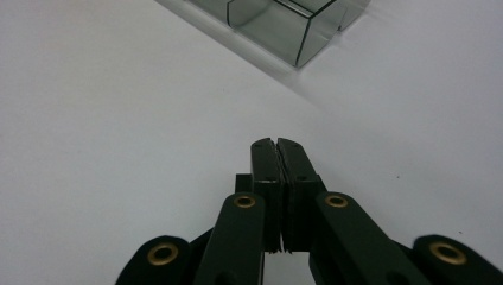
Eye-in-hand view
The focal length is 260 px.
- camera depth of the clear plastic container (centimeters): 15.4
